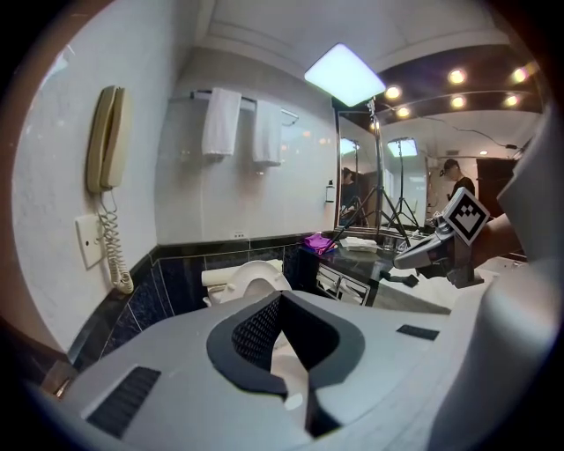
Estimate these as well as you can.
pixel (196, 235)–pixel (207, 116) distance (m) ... 0.550
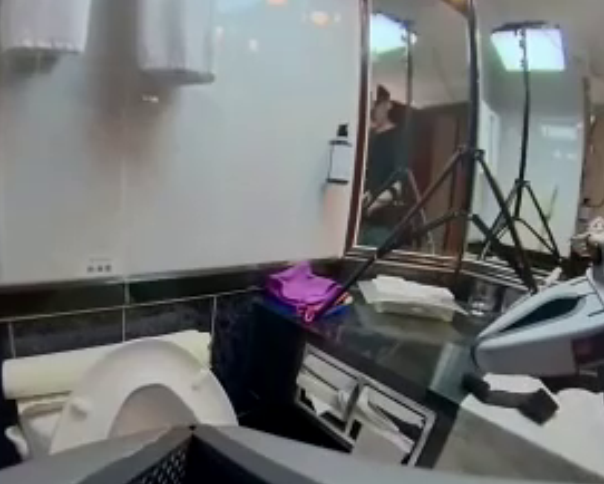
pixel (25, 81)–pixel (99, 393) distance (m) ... 0.542
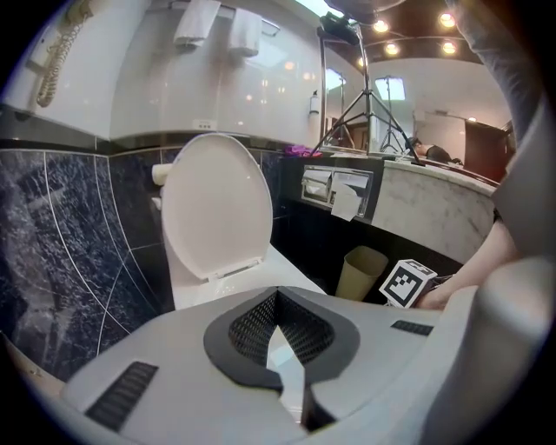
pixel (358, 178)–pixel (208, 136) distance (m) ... 0.514
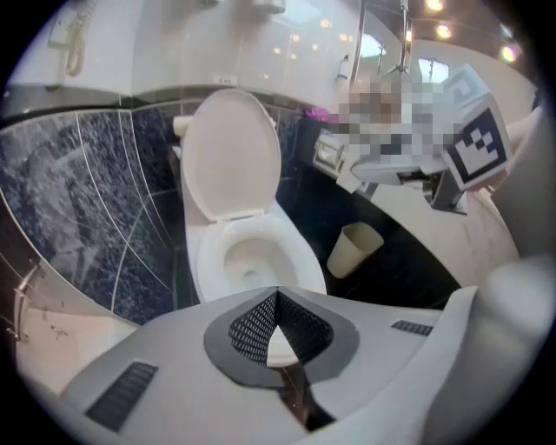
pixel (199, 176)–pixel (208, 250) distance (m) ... 0.247
